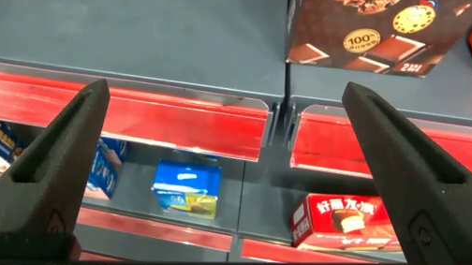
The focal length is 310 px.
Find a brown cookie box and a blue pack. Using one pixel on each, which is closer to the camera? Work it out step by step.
Brown cookie box: pixel (323, 20), depth ≈ 17.5 cm
Blue pack: pixel (185, 187), depth ≈ 45.1 cm
Depths: 17.5 < 45.1
Answer: brown cookie box
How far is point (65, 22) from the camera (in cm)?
23.7
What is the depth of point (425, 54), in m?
0.184
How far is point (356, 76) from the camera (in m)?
0.202
